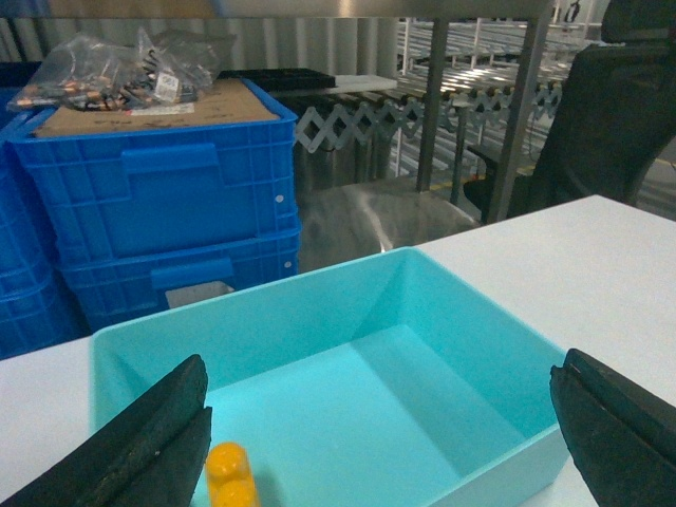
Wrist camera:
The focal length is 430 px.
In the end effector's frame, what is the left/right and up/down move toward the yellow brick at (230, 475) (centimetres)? 9 centimetres to the left, 19 centimetres down.
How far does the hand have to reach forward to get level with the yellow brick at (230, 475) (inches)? 4 inches.
